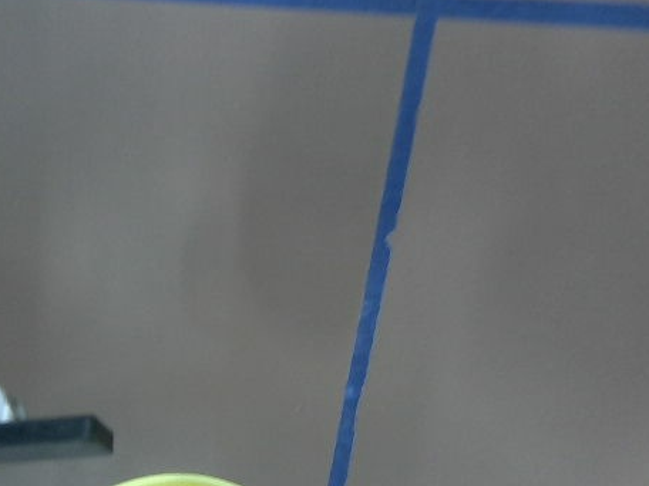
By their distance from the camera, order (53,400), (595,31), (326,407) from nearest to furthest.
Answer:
1. (595,31)
2. (326,407)
3. (53,400)

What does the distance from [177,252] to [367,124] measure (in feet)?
0.442

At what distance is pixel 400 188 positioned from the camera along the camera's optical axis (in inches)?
12.54

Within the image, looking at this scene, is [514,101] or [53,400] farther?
[53,400]

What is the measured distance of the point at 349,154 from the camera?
1.074ft

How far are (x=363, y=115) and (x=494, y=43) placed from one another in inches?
2.59

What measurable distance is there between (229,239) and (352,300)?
78 millimetres

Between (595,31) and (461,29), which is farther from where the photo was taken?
(461,29)

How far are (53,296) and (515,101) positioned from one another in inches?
12.14

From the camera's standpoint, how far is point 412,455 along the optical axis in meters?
0.330

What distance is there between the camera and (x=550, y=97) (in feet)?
0.944

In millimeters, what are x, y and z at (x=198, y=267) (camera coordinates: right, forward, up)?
(-72, 373, -14)

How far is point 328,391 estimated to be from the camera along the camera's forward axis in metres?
0.345

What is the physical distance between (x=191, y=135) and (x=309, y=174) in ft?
0.249

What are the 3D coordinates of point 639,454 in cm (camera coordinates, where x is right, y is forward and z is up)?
(13.4, 28.6, -9.0)

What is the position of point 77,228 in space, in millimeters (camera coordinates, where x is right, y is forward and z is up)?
(-156, 410, 10)

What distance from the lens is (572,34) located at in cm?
28.2

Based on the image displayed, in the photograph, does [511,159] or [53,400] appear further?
[53,400]

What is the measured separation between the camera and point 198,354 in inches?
14.92

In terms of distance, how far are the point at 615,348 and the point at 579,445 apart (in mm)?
47

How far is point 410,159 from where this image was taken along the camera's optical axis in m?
0.315

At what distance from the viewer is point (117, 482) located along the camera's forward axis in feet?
1.372

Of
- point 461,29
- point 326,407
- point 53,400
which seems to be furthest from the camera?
point 53,400
